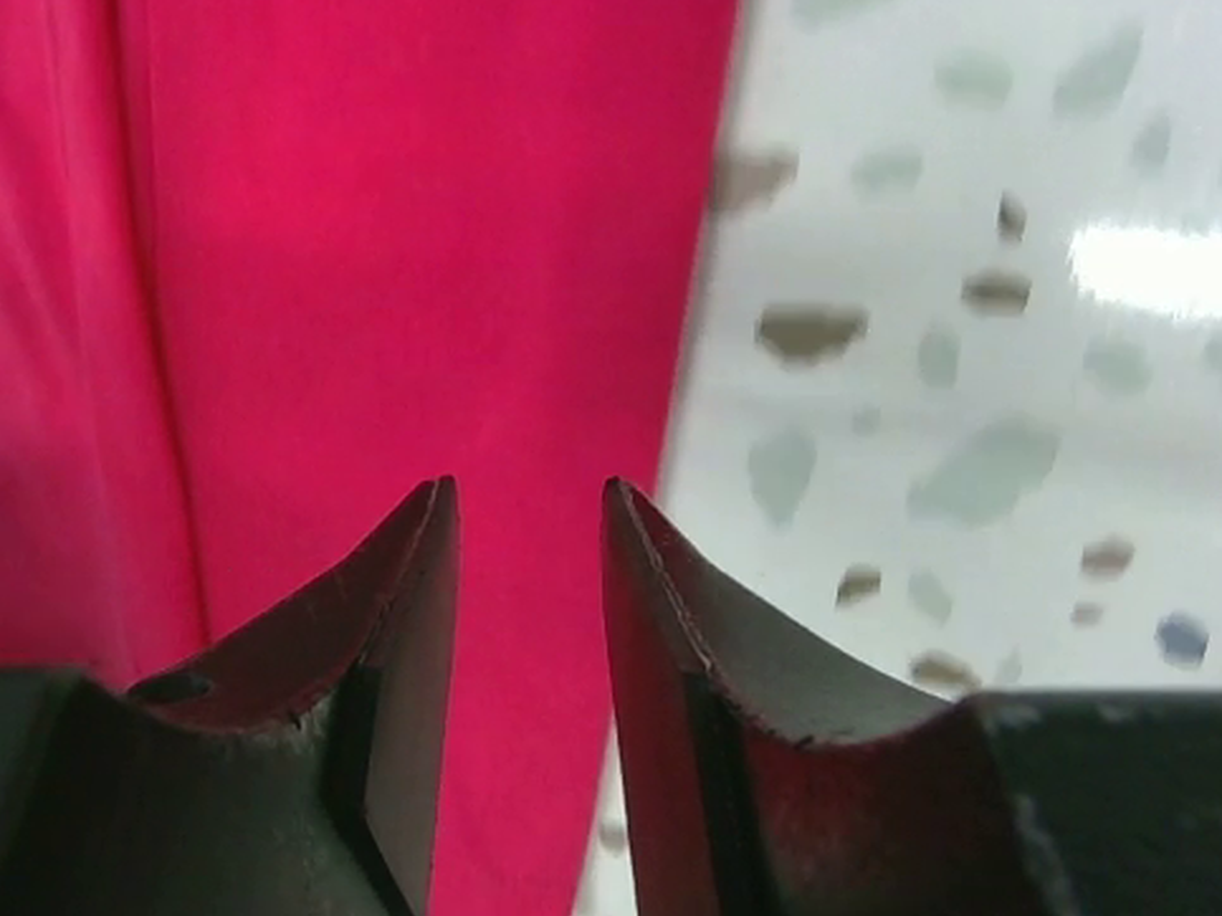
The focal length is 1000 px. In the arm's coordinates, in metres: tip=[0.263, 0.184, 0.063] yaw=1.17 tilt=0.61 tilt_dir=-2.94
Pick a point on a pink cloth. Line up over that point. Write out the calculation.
Pink cloth: pixel (271, 97)
Where the gripper would land: (630, 382)
Offset right in the image ≈ -0.071 m
Offset up in the image ≈ 0.052 m
Image right, in the arm's axes = (cos(yaw), sin(yaw)) = (cos(1.17), sin(1.17)) = (0.390, 0.921)
Image up, in the arm's axes = (-sin(yaw), cos(yaw)) = (-0.921, 0.390)
Move = offset right · image right + offset up · image up = -0.071 · (0.390, 0.921) + 0.052 · (-0.921, 0.390) = (-0.076, -0.045) m
Target = tip + move = (0.263, 0.184) + (-0.076, -0.045) = (0.187, 0.139) m
Length of the move = √((-0.076)² + (-0.045)²) = 0.088 m
Lined up before the move (within 0.02 m)? 0.088 ≥ 0.02, so no
